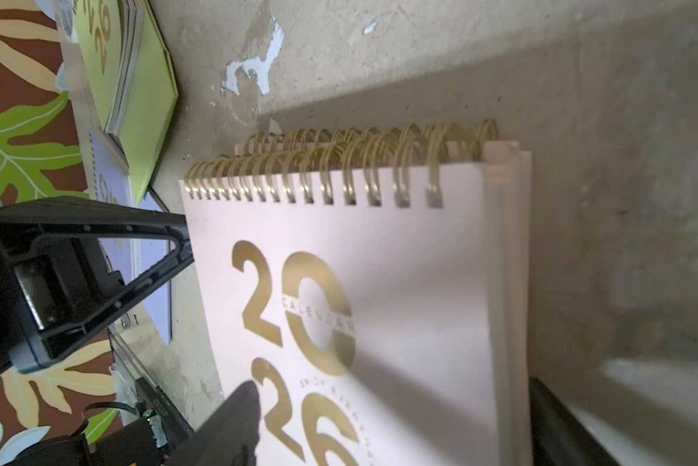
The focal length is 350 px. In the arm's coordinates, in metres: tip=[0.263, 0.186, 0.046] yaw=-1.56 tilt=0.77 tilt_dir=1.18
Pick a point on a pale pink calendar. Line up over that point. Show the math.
Pale pink calendar: pixel (376, 301)
Going straight down, the gripper lands at: (388, 400)
Error right in the image ~ 0.000 m
Error up in the image ~ 0.029 m
Image right, in the arm's axes = (cos(yaw), sin(yaw)) = (cos(-1.56), sin(-1.56)) = (0.011, -1.000)
Image up, in the arm's axes = (-sin(yaw), cos(yaw)) = (1.000, 0.011)
Move = error right * image right + error up * image up = 0.000 * (0.011, -1.000) + 0.029 * (1.000, 0.011) = (0.029, 0.000) m
Target = tip + move = (0.263, 0.186) + (0.029, 0.000) = (0.292, 0.186) m
Distance to move = sqrt(0.029**2 + 0.000**2) = 0.029 m
Lined up to begin with (within 0.02 m)? 0.029 >= 0.02, so no
